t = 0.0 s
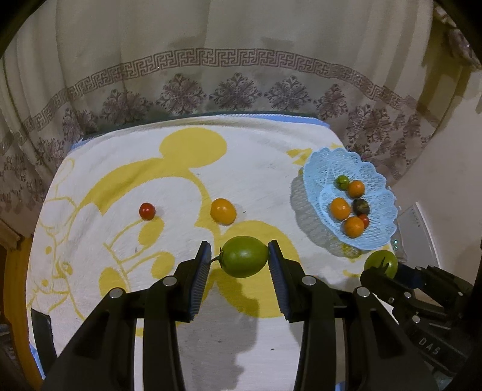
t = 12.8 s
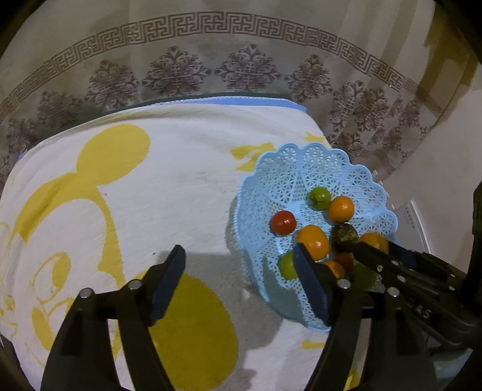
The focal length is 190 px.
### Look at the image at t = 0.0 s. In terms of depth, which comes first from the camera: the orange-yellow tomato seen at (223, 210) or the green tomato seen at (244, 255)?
green tomato

